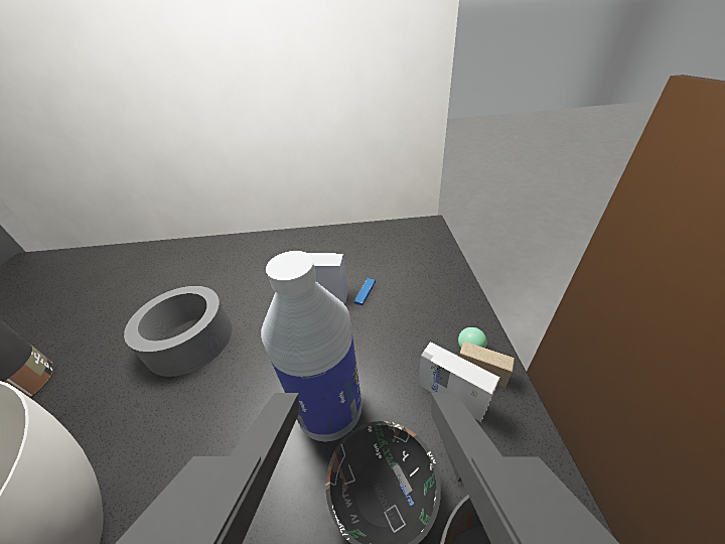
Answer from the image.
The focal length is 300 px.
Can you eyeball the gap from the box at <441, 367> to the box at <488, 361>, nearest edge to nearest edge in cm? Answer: 2.1
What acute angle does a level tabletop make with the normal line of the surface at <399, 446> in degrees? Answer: 41
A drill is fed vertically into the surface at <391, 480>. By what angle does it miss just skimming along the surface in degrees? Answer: 90
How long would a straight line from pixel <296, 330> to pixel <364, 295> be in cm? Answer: 23.0
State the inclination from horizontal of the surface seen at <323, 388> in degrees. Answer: 90
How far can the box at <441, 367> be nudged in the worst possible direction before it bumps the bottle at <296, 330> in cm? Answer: 6.2
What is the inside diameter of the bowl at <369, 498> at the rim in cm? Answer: 8.1
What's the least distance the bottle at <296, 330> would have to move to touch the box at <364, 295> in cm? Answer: 11.2
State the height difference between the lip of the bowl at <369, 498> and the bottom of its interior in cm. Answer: 2.7
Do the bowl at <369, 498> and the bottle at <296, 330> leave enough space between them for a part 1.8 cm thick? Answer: No.
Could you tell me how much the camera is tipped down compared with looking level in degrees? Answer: 39
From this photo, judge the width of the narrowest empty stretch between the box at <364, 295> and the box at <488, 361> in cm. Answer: 14.2
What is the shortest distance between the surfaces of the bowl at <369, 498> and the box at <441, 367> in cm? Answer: 5.7
